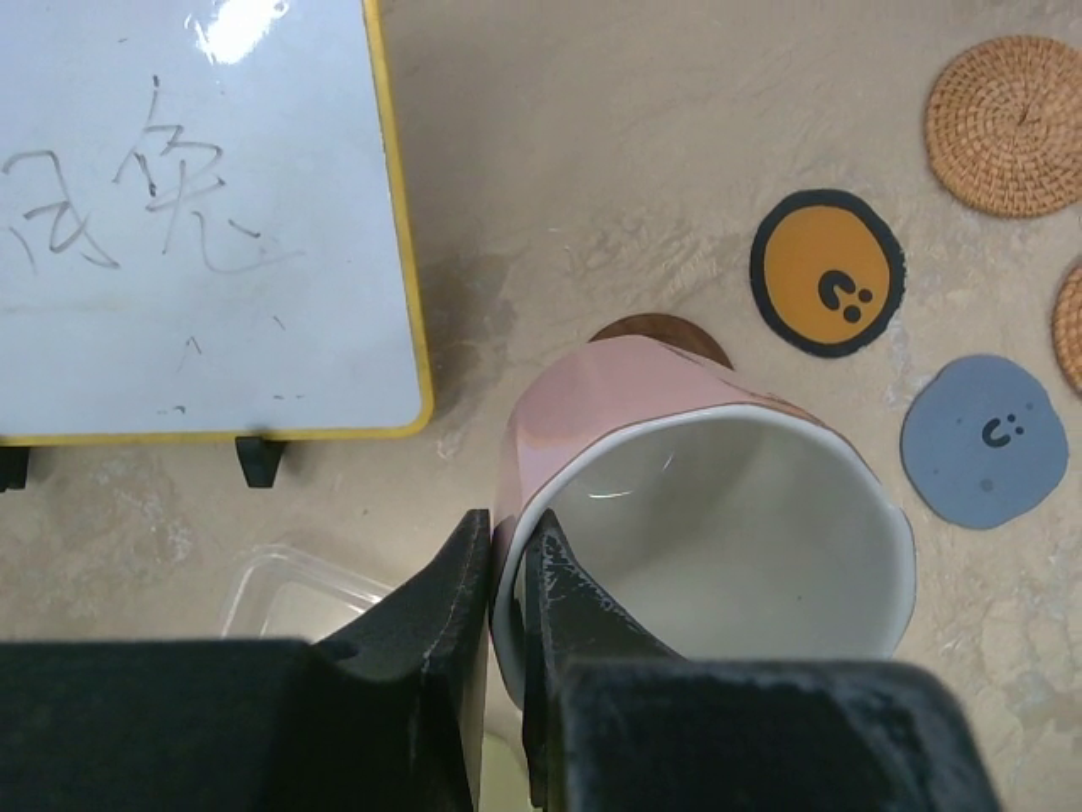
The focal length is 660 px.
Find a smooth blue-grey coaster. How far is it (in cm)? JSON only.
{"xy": [983, 432], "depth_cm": 34.2}
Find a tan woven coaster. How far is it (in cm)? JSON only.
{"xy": [1005, 105], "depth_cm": 34.9}
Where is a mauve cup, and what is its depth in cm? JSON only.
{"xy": [722, 515], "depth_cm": 18.6}
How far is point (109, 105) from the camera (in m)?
0.26
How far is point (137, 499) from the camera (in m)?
0.37
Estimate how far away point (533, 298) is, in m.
0.36
